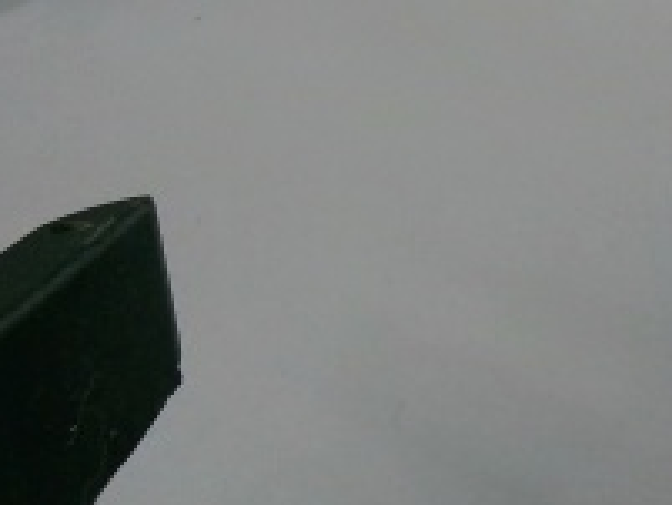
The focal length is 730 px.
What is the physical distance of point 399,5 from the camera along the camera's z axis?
0.33 meters

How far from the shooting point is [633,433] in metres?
0.15

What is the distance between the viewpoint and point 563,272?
0.636ft

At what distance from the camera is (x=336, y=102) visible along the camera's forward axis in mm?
280

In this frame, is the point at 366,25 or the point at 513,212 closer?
the point at 513,212

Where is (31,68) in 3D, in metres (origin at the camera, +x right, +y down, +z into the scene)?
(-0.131, -0.082, 0.349)

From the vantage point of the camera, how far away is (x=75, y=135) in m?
0.30

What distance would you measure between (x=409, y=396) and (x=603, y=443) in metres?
0.05

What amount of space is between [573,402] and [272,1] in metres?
0.26

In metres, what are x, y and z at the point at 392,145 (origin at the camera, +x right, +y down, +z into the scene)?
(0.020, -0.037, 0.253)

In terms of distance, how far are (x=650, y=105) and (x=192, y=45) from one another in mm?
202

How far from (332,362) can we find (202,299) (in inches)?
1.93

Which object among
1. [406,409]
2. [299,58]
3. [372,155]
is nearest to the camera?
[406,409]

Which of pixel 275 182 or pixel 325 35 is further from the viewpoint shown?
pixel 325 35

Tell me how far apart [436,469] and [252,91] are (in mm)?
184

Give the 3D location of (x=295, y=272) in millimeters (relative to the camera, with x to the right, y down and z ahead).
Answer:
(-11, 6, 220)

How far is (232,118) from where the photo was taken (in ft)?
0.94

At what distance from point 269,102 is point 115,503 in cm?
16.1

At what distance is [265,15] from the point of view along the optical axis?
1.133ft

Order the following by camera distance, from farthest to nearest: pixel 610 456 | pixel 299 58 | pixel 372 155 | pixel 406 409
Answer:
pixel 299 58, pixel 372 155, pixel 406 409, pixel 610 456

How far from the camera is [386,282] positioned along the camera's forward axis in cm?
20.8

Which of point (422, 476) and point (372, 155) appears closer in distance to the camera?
point (422, 476)

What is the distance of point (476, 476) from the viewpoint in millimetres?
159
